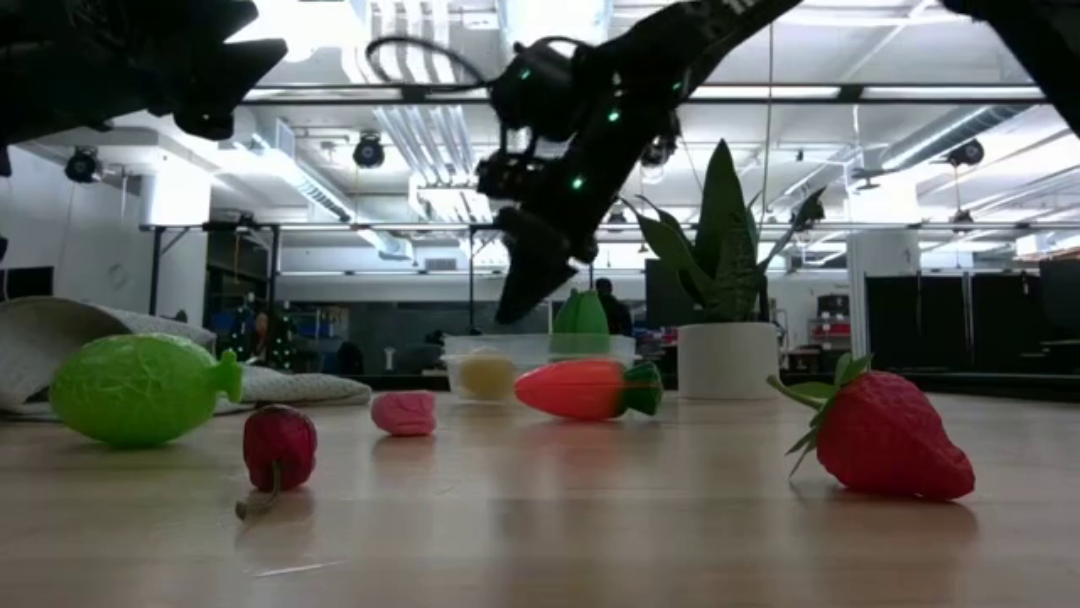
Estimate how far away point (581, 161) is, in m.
0.44
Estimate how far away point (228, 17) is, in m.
0.36
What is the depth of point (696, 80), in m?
0.47
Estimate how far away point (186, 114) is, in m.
0.42
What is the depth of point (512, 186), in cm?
44.9
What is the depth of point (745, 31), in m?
0.45
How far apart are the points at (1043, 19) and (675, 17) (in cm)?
25.3
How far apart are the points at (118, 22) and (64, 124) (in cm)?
10.1
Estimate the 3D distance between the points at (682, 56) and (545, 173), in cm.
13.7
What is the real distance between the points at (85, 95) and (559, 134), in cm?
34.0
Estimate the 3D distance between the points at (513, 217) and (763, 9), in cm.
26.2
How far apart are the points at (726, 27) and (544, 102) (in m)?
0.15
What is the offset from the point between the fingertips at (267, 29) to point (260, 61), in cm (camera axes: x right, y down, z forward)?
-1.6, 1.3, 2.3
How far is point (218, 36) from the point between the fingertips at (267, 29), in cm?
4.2
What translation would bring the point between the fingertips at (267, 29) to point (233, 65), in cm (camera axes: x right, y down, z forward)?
-3.7, 1.5, 2.4
